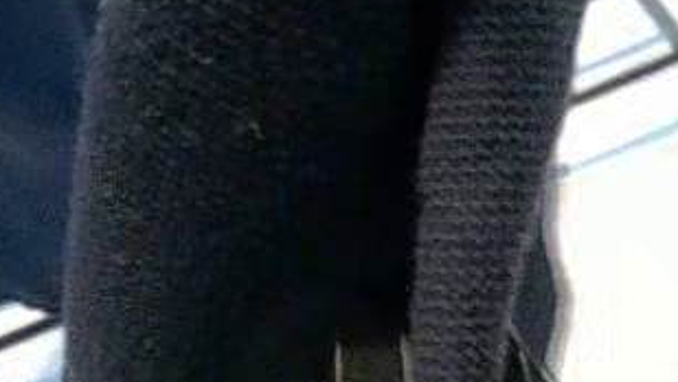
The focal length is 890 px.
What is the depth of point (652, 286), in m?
0.816
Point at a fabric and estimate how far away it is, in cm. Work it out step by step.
Location: (328, 71)
Opposite edges: (83, 130), (533, 202)
Size in the image = sqrt((533 - 83)^2 + (202 - 130)^2) = 456 px
True size ≈ 3.8 cm
Distance = focal length * true size / size in the image = 890 * 3.8 / 456 = 7.4 cm
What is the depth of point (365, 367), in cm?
7.9
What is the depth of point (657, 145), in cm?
90.4
